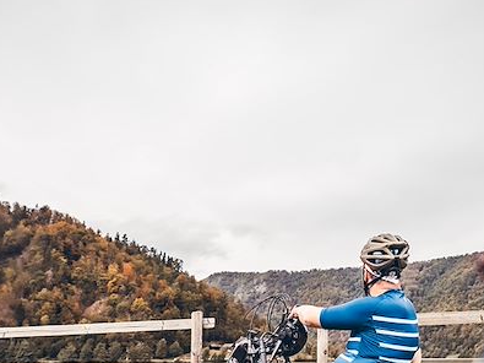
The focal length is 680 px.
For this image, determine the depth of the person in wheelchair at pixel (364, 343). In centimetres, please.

The depth is 316.9 centimetres.

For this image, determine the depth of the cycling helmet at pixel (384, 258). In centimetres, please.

The depth is 327.0 centimetres.

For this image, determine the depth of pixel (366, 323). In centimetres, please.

The depth is 314.9 centimetres.

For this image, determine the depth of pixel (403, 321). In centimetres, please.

The depth is 314.6 centimetres.

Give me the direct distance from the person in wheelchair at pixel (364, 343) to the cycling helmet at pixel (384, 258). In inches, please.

roughly 16.8 inches

